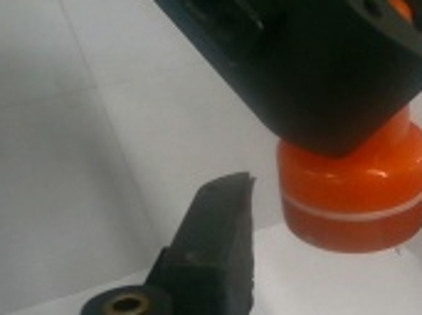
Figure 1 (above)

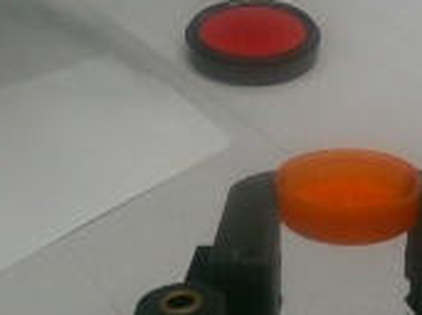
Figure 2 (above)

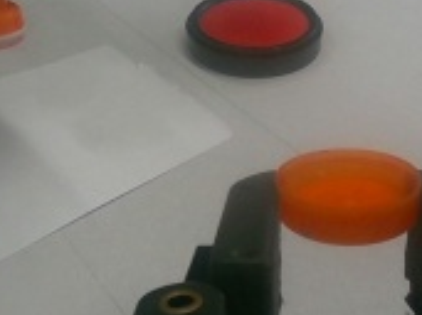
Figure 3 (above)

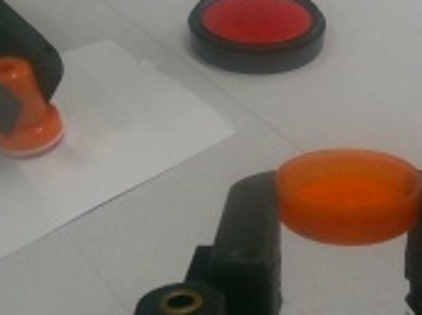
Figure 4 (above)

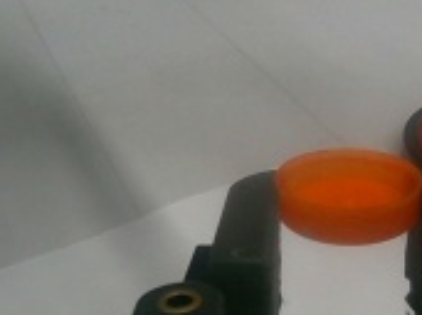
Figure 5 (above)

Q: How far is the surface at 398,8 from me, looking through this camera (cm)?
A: 32.8
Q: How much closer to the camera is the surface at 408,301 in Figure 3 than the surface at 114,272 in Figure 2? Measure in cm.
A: 2.5
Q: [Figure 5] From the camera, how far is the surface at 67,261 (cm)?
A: 19.5
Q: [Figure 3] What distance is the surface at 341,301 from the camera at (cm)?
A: 16.2
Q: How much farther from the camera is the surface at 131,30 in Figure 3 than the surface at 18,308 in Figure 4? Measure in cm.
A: 12.9
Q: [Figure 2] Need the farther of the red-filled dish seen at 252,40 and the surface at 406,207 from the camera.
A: red-filled dish seen at 252,40
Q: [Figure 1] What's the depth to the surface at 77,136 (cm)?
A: 22.1
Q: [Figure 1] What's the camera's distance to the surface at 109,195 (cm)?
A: 19.9
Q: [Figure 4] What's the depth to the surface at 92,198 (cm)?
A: 20.2
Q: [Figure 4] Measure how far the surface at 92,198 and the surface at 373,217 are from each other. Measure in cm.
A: 13.3
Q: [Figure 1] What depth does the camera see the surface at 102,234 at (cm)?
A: 18.8
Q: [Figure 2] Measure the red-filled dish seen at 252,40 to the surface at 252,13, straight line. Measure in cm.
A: 3.0
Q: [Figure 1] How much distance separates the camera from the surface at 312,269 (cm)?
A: 17.4
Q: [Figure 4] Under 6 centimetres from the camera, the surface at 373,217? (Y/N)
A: N.
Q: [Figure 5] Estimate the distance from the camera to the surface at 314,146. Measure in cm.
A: 23.1
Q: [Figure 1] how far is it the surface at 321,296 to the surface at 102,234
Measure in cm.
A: 7.6
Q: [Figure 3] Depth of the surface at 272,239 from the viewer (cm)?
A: 7.8
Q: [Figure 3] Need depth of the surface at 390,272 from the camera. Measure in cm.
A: 16.8
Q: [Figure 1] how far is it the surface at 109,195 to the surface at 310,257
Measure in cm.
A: 7.5
